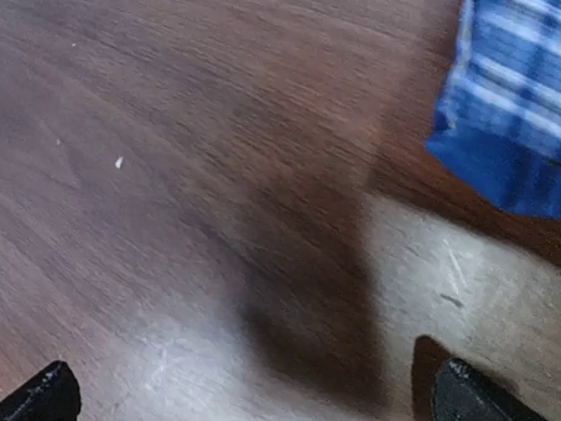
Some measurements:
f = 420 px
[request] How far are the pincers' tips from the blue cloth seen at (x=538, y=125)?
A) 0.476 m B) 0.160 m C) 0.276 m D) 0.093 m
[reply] D)
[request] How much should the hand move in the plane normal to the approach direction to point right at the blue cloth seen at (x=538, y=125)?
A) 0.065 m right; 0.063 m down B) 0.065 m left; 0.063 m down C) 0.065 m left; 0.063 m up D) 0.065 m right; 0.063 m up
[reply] D)
